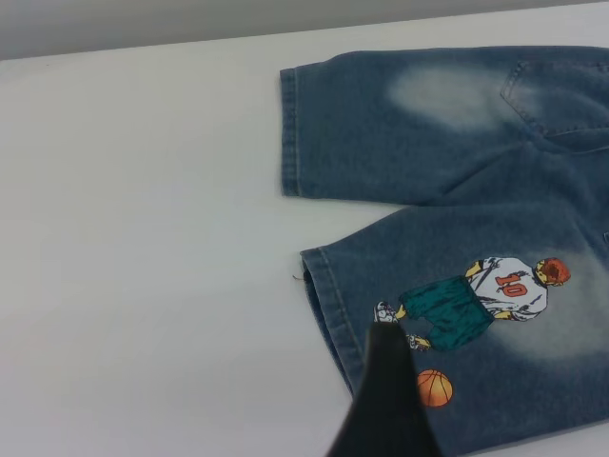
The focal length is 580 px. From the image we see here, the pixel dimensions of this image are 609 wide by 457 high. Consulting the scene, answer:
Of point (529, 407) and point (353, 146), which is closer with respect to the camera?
point (529, 407)

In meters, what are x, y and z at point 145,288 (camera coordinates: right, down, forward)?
(-0.140, 0.044, 0.492)

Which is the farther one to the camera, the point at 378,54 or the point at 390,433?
the point at 378,54

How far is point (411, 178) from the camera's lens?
55.6cm

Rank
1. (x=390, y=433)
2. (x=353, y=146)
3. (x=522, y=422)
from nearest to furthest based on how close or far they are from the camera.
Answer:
(x=390, y=433), (x=522, y=422), (x=353, y=146)

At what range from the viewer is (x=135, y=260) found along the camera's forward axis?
1.671 ft

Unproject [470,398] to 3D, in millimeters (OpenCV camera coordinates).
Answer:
(117, 119, 430)

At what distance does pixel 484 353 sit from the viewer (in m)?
0.453

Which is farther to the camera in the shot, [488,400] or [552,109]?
[552,109]

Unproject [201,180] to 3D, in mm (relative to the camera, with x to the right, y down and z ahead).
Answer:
(-106, -54, 565)

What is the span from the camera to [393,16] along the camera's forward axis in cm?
75.9

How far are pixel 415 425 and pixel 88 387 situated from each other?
0.406m

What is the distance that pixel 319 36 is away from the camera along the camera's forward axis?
0.706m

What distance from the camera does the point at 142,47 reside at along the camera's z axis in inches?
27.10

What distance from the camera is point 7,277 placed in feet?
1.630

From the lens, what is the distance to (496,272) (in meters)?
0.497

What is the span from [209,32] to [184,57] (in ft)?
0.246

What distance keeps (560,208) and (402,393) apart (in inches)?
19.08

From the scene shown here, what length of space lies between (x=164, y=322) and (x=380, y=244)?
19.6 cm

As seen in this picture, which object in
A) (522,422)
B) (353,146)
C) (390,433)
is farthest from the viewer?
(353,146)

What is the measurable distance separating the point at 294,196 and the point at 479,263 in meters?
0.179

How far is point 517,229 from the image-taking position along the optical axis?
51.6cm

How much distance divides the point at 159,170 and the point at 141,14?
0.790 ft
